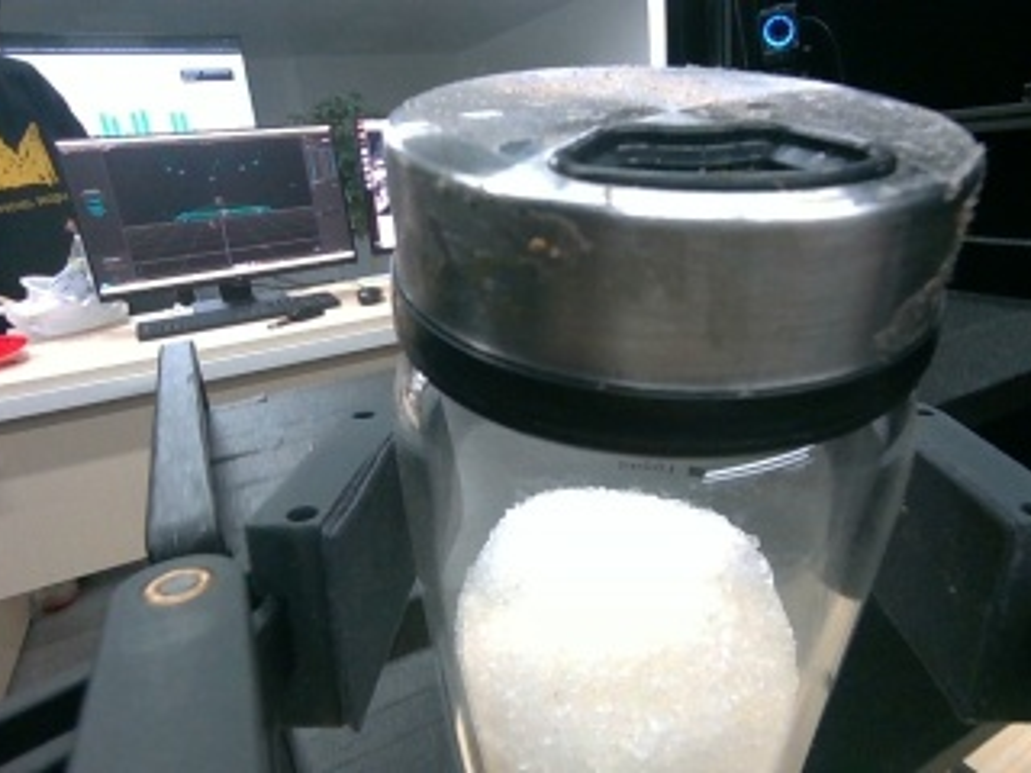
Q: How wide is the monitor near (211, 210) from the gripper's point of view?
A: 1.1 feet
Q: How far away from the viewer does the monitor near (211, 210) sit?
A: 5.2 feet
